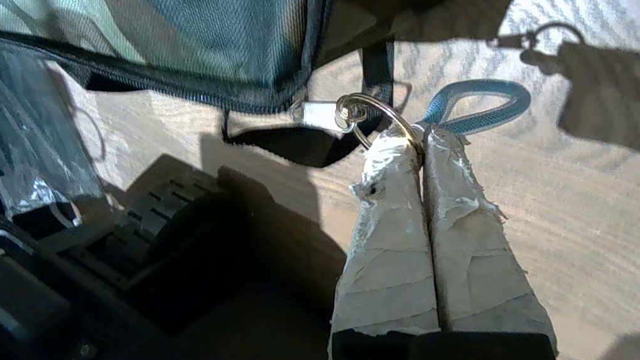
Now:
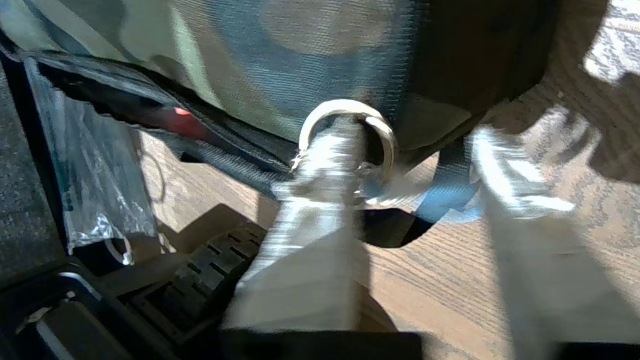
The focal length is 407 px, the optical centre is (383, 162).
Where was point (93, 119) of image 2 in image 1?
[12, 74]
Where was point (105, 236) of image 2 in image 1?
[46, 200]
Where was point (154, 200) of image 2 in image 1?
[95, 159]
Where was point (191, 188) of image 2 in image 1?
[131, 142]
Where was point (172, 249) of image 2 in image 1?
[121, 208]
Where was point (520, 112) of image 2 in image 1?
[447, 19]
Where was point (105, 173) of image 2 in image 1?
[35, 133]
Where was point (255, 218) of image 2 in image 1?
[200, 165]
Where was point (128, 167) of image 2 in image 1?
[61, 125]
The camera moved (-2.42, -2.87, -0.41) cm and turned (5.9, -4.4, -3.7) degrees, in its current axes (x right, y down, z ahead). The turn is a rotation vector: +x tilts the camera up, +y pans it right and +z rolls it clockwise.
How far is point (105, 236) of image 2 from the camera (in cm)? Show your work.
In image 1: (46, 200)
Lens distortion: small
Corrected for the turn = (46, 200) rotated by (-5.9, 4.4, 3.7) degrees = (89, 219)
Parallax in y = 219 - 236 = -17 px
Pixels from centre = 219 - 162 = 57 px
Depth = (focal length · move down - pixels from centre · move ahead) / parallax = (407 · (-2.87) - 57 · (-0.41)) / (-17) = (-1168.09 - (-23.37)) / (-17) = -1144.72 / (-17) = 67.3 cm
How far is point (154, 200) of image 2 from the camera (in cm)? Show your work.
In image 1: (95, 159)
Lens distortion: small
Corrected for the turn = (95, 159) rotated by (-5.9, 4.4, 3.7) degrees = (138, 183)
Parallax in y = 183 - 200 = -17 px
Pixels from centre = 183 - 162 = 21 px
Depth = (focal length · move down - pixels from centre · move ahead) / parallax = (407 · (-2.87) - 21 · (-0.41)) / (-17) = (-1168.09 - (-8.61)) / (-17) = -1159.48 / (-17) = 68.2 cm
